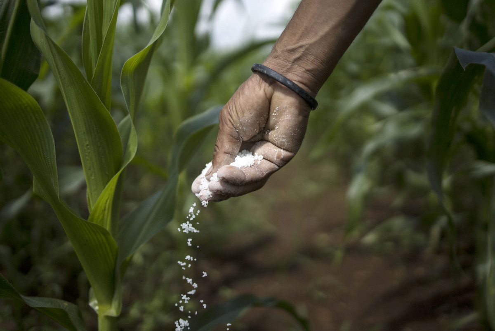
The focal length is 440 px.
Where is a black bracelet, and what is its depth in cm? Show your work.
Position in the image: (286, 83)
Edges: (254, 63), (317, 104)
Apparent size = sqrt((317 - 254)**2 + (104 - 63)**2) = 75 px
True size ~ 6.8 cm
Distance from the camera = focal length * true size / apparent size = 440 * 6.8 / 75 = 39.9 cm
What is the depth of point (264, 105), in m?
0.413
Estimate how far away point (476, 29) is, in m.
0.538
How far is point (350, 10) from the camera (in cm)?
38.3
